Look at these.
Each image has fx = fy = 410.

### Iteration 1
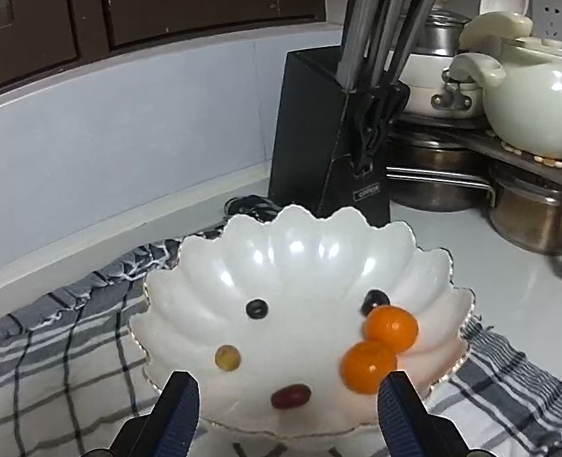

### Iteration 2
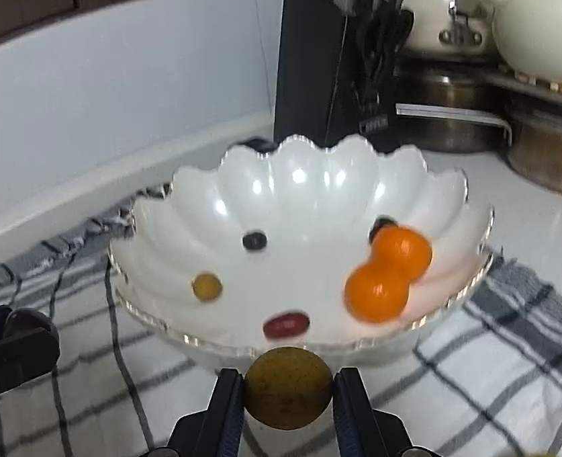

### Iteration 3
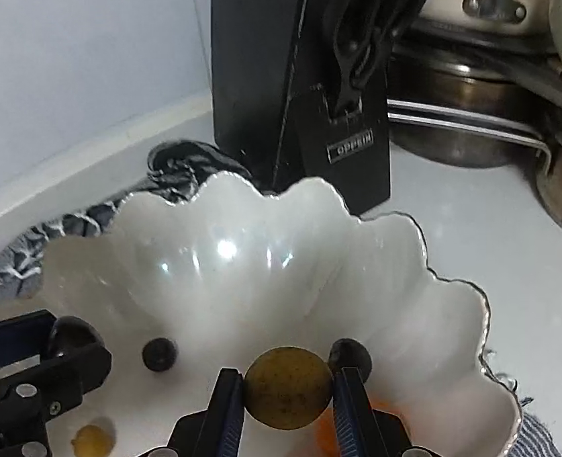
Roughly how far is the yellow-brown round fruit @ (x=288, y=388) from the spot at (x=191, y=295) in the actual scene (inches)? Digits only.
6.6
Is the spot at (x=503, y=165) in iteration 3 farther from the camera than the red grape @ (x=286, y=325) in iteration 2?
yes
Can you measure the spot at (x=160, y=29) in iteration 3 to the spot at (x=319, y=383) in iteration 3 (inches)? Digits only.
13.5
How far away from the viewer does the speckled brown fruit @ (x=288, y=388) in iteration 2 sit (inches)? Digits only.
4.4
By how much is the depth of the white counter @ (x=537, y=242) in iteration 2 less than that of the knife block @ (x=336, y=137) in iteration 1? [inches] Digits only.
3.1
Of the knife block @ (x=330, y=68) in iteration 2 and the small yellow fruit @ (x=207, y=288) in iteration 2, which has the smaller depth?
small yellow fruit
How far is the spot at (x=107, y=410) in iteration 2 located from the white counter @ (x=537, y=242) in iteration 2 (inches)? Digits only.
15.6
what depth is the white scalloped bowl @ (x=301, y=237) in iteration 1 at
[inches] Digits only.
17.5
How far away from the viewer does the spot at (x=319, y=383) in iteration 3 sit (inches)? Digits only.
4.4
